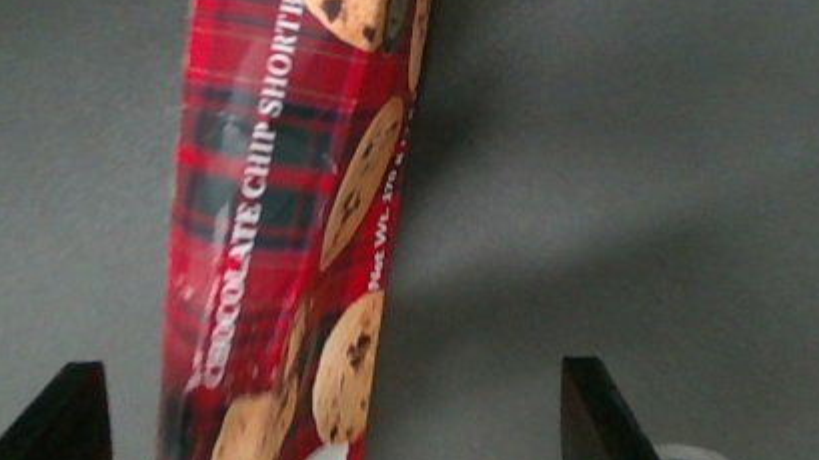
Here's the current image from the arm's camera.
My fingers reach the red cookie box at pixel x=291, y=247 once I move 0 in left, 1 in up and 0 in back.
